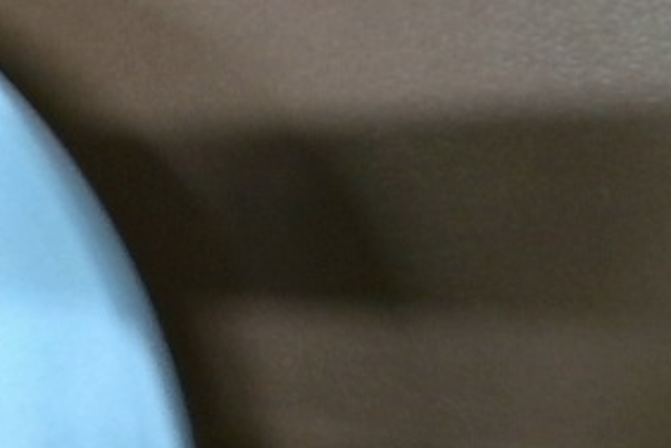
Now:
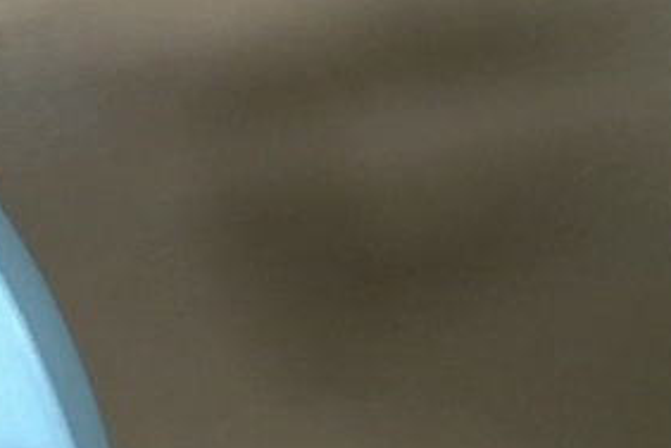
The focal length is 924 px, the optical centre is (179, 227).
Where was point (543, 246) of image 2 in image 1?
[456, 229]
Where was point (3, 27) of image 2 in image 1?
out of view
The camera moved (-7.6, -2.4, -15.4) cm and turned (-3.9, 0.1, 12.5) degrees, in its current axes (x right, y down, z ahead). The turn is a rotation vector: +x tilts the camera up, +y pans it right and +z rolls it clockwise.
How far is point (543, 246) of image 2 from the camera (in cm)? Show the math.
Match in image 1: (456, 229)
Lens distortion: small
Without the rotation = (456, 229) rotated by (3.9, -0.1, -12.5) degrees = (442, 106)
Shift in y = 106 - 246 = -140 px
Pixels from centre = 106 - 227 = -121 px
Depth = (focal length * move down - pixels from centre * move ahead) / shift = (924 * (-2.4) - (-121) * (-15.4)) / (-140) = (-2217.6 - 1863.4) / (-140) = -4081 / (-140) = 29.1 cm
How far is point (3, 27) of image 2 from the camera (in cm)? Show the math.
Match in image 1: out of view, so can't triangulate
Estimated depth: about 34.9 cm
